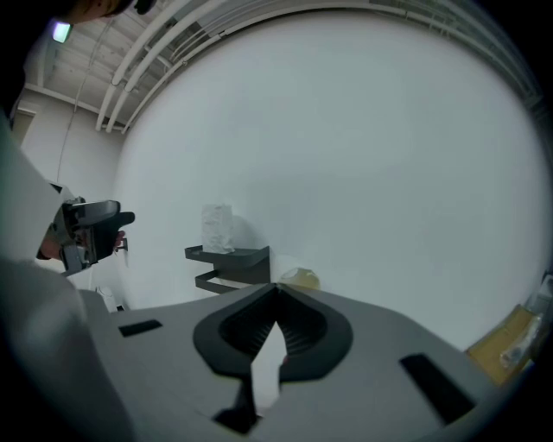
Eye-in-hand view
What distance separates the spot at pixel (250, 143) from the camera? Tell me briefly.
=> The spot at pixel (250, 143) appears at a camera distance of 30.2 cm.
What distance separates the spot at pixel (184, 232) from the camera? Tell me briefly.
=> The spot at pixel (184, 232) appears at a camera distance of 36.4 cm.
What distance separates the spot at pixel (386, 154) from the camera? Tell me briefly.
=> The spot at pixel (386, 154) appears at a camera distance of 20.9 cm.
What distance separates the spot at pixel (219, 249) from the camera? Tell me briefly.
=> The spot at pixel (219, 249) appears at a camera distance of 23.8 cm.
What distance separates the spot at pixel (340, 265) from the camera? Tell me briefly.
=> The spot at pixel (340, 265) appears at a camera distance of 23.4 cm.
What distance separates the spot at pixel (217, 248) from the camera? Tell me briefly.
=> The spot at pixel (217, 248) appears at a camera distance of 23.7 cm.
